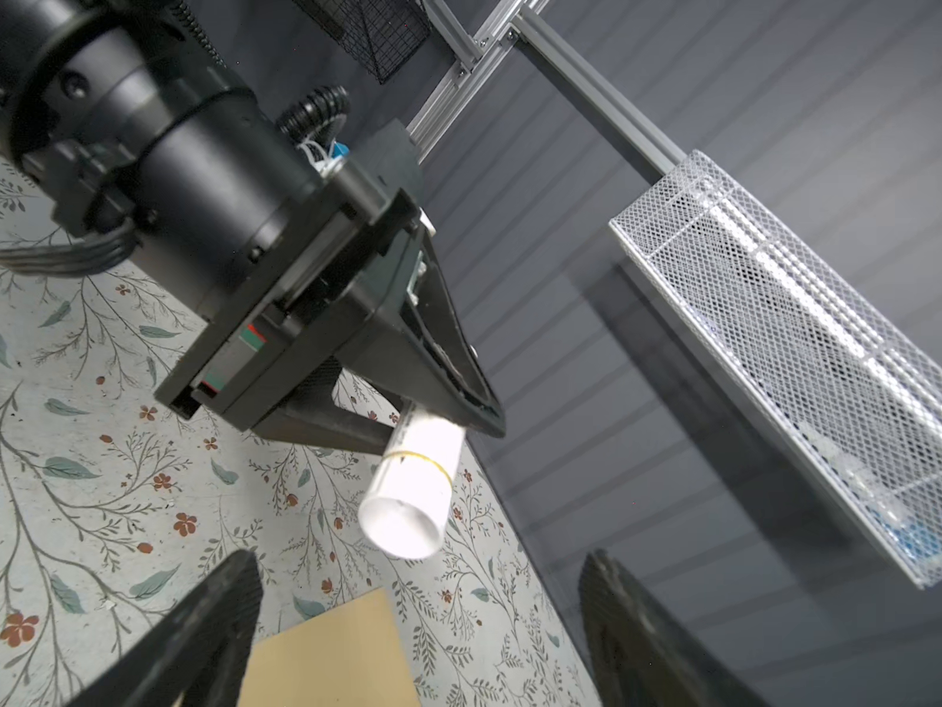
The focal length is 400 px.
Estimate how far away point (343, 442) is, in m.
0.135
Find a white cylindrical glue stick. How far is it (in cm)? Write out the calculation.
Pixel: (409, 489)
Endpoints: (376, 468), (451, 501)
Apparent size = √((451 - 376)² + (501 - 468)²) = 82 px
Physical size ≈ 2.4 cm
Depth = focal length · physical size / apparent size = 400 · 2.4 / 82 = 11.7 cm
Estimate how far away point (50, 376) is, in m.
0.297
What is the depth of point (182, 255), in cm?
10.0
